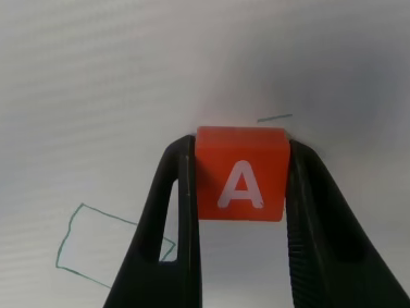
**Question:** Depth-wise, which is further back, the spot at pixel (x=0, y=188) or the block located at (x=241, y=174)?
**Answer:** The spot at pixel (x=0, y=188).

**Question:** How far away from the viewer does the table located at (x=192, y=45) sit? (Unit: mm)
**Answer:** 111 mm.

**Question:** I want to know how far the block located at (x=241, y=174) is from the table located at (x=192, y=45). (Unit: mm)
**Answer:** 44 mm.

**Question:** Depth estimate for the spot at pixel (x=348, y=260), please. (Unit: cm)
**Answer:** 8.1 cm.

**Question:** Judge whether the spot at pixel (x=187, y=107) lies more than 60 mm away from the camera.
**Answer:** Yep.

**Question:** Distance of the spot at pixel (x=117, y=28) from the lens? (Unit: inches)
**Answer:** 4.4 in.

